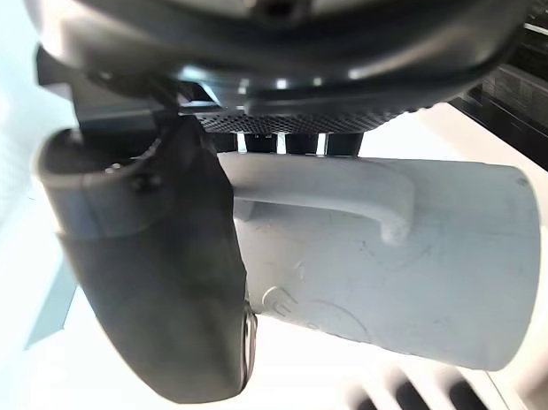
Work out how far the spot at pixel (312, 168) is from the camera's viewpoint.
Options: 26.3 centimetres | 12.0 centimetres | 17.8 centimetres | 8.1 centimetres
8.1 centimetres

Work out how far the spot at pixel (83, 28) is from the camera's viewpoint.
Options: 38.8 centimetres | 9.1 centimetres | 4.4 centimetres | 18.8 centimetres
4.4 centimetres

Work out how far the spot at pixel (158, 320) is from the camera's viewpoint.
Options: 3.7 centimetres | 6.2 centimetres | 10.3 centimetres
6.2 centimetres

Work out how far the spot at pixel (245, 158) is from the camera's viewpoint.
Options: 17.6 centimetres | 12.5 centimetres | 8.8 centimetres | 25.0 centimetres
8.8 centimetres

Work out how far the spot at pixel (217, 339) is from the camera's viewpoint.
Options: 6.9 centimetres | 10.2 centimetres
6.9 centimetres

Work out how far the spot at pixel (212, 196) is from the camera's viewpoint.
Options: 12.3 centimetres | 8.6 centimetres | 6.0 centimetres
6.0 centimetres

